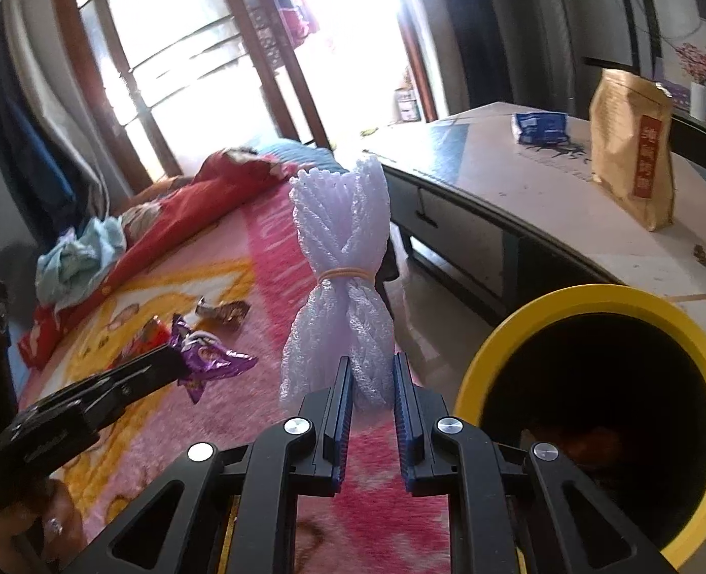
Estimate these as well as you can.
Checking: how far is point [230, 440] from my camera right now?
187 millimeters.
Which is closest to the camera between point [188, 316] and point [495, 533]?
Point [495, 533].
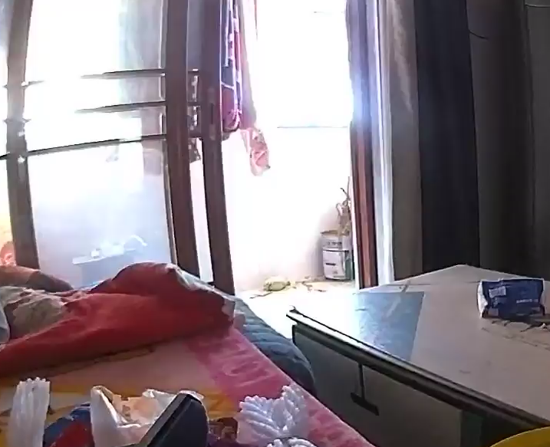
Checking: how far is point [373, 71] from my camera right now?
2006 millimeters.
Which is closest to the camera between point [479, 181] and point [452, 387]?
Point [452, 387].
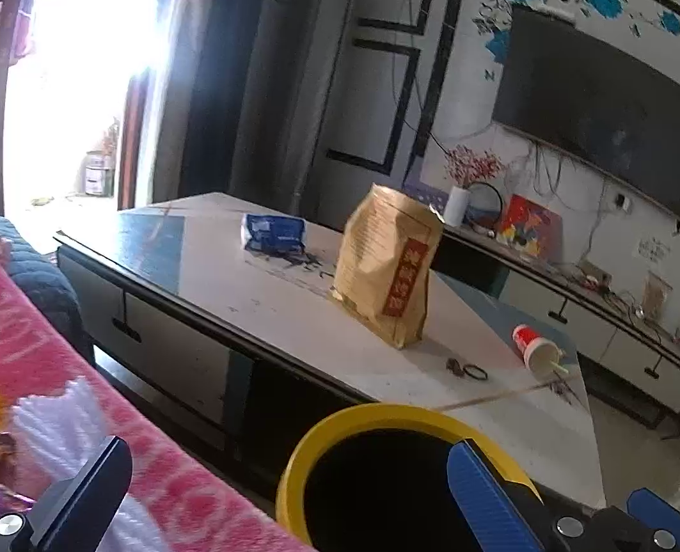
Checking: how far is point [244, 11] from my camera right now?
1584 millimeters.
Which is closest to the camera between point [197, 269] and point [465, 544]?
Point [465, 544].
